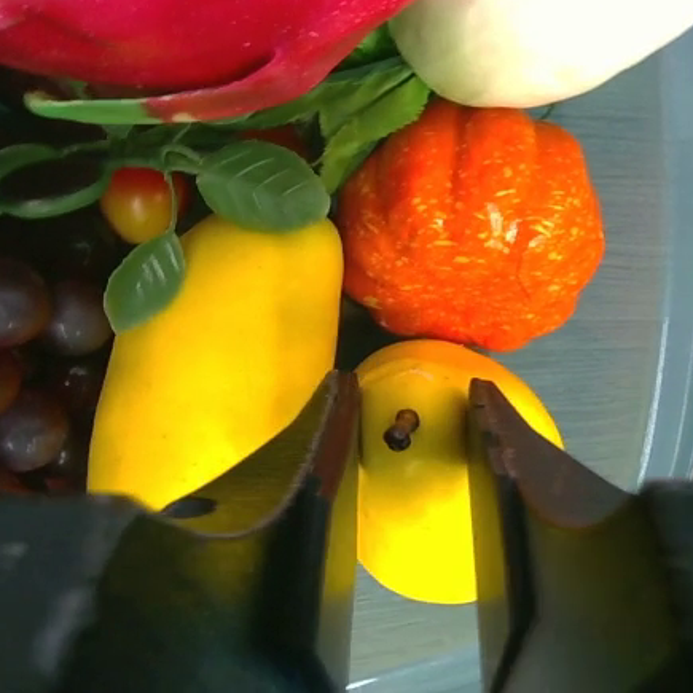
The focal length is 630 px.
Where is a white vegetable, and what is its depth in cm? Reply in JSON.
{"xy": [534, 15], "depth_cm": 12.7}
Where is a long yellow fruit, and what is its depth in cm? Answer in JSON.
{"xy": [209, 378], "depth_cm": 15.2}
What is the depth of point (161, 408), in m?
0.152
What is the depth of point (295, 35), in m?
0.095
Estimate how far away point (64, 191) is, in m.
0.136
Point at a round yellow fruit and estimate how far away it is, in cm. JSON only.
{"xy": [415, 532], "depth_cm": 15.0}
